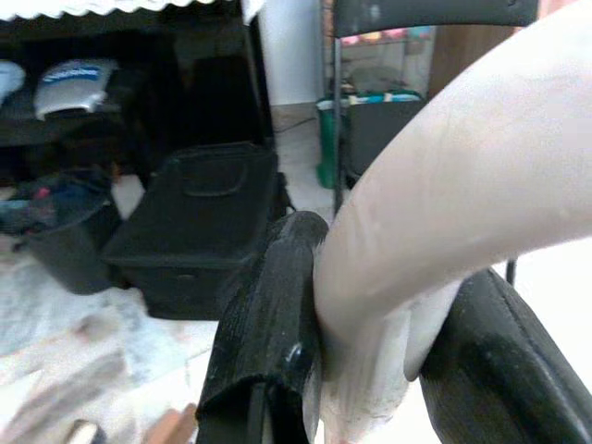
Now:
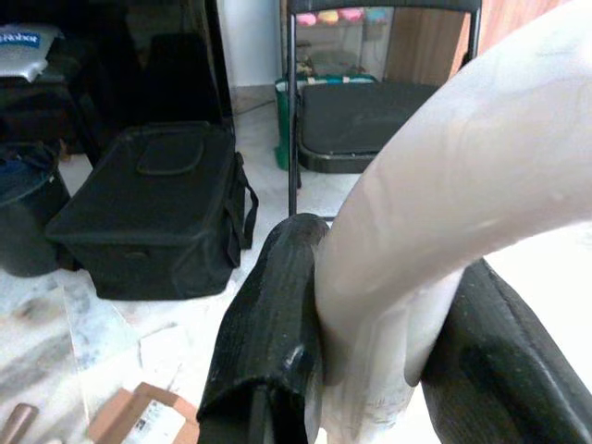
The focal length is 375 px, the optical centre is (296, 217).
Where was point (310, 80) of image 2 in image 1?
[352, 99]
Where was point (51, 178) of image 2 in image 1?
[106, 202]
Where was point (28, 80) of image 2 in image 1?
[88, 110]
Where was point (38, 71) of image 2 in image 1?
[97, 102]
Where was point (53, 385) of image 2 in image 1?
[107, 402]
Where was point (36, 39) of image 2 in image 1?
[96, 72]
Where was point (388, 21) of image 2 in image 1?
[432, 36]
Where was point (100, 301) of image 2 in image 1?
[150, 319]
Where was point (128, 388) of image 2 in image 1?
[176, 408]
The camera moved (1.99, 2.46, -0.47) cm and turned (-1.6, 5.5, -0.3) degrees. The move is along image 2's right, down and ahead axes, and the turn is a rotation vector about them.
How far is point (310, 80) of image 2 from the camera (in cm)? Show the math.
Match in image 1: (352, 99)
Lens distortion: small
With the camera's turn undone = (352, 99) rotated by (1.6, -5.5, 0.3) degrees = (317, 89)
Disparity in y = 89 - 80 = 9 px, too small to triangulate
Estimated depth: about 121.7 cm
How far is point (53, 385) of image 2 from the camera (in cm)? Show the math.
Match in image 1: (107, 402)
Lens distortion: small
With the camera's turn undone = (107, 402) rotated by (1.6, -5.5, 0.3) degrees = (61, 398)
Disparity in y = 398 - 385 = 13 px
Pixels from centre = 398 - 217 = 181 px
Depth = (focal length * move down - pixels from centre * move ahead) / disparity = (375 * 2.46 - 181 * (-0.47)) / 13 = (922.5 - (-85.07)) / 13 = 1007.57 / 13 = 77.5 cm
